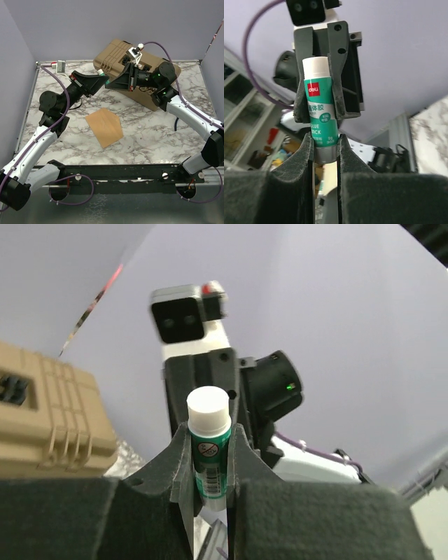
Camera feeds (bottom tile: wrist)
1. Does the glue stick located at (209,455) fall at a range of less than 20 centimeters from the camera?
Yes
2. Work out how far point (310,338) is from the glue stick located at (209,455).
68.5 centimeters
3. Range to point (42,448)?
37.3 centimeters
4. How much distance lies between point (207,359) and point (165,450), point to point?
12.7 centimeters
